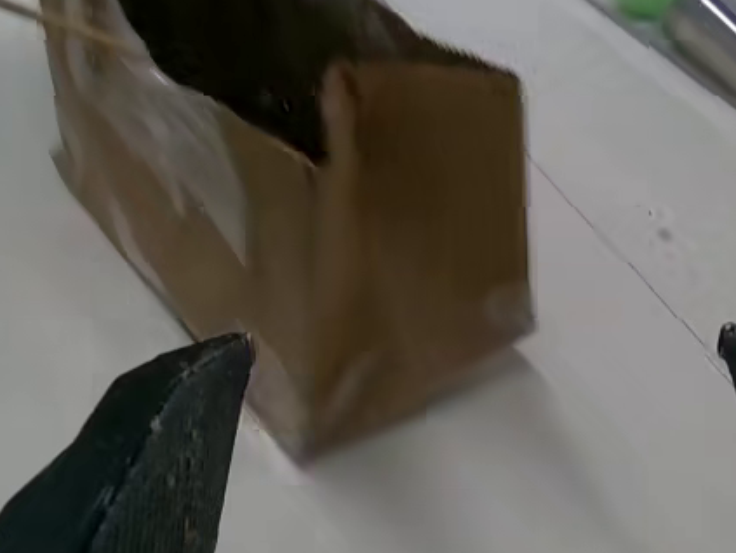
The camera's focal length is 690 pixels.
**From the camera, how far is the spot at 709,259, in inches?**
14.9 inches.

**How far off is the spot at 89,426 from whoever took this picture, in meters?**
0.073 meters.

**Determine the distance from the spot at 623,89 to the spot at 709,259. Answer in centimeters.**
18.3 centimeters.

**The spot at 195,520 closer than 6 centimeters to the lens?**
No.

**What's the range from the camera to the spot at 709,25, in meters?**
0.503 meters.

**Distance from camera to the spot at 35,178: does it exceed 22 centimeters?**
Yes.

